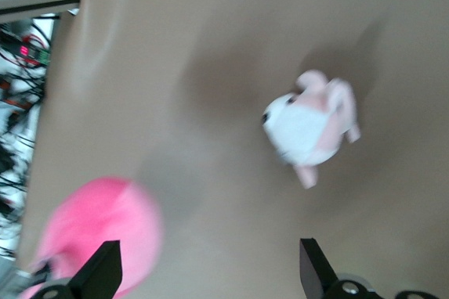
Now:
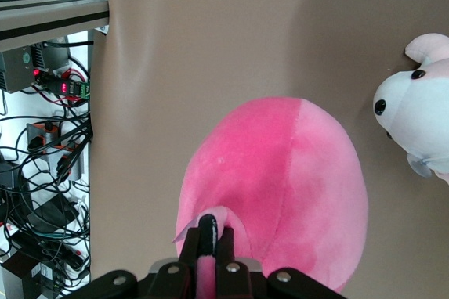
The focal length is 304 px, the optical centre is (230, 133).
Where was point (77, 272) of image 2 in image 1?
[5, 220]
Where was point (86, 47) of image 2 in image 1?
[52, 20]
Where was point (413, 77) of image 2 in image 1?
[288, 101]
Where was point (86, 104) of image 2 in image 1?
[44, 69]
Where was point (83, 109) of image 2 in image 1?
[40, 72]
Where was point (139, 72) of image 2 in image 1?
[99, 53]
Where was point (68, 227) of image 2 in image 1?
[2, 175]
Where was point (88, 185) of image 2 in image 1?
[34, 141]
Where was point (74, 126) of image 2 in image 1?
[28, 86]
